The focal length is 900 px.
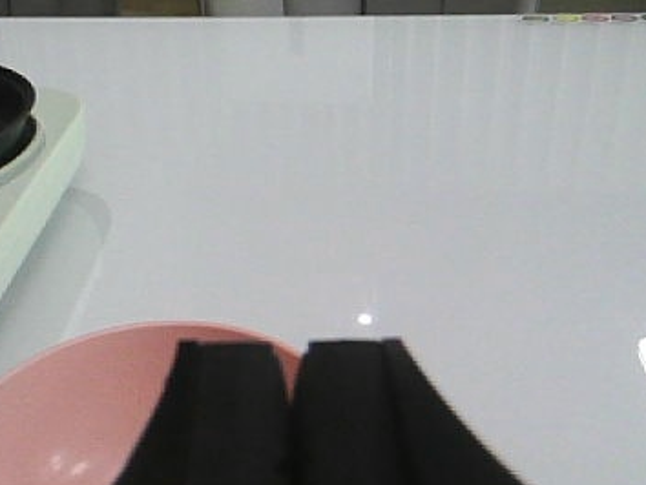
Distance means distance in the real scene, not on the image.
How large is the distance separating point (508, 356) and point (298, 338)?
0.097m

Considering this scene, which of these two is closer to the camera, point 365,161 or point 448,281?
point 448,281

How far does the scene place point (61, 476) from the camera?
32.5cm

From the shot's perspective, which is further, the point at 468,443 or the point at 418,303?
the point at 418,303

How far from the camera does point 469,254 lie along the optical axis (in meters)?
0.500

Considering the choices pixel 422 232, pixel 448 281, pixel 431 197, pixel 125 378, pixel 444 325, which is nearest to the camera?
pixel 125 378

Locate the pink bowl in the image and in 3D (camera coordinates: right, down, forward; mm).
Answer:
(33,449), at (-101, 72, 318)

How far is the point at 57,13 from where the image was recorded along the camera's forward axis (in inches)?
60.65

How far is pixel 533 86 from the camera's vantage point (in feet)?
2.365

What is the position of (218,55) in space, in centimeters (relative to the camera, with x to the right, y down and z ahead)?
(-9.4, -16.7, 79.0)

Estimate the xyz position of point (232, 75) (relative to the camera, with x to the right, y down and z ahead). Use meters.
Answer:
(-0.076, -0.140, 0.744)

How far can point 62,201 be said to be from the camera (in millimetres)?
550

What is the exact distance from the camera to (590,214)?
53.9 cm

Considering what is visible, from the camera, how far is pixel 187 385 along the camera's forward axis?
102mm

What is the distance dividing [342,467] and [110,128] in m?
0.589

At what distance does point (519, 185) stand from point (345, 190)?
10.9 centimetres

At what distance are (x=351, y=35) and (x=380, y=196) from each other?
1.079 feet

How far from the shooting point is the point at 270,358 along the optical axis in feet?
0.358
